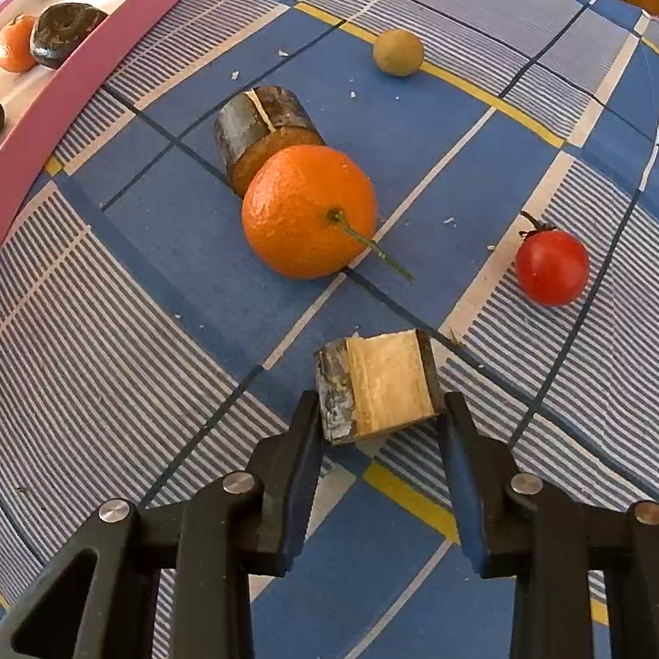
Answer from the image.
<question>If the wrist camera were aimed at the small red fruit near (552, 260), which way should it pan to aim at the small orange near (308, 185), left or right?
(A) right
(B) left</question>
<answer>B</answer>
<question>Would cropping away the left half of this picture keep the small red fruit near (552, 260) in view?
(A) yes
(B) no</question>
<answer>A</answer>
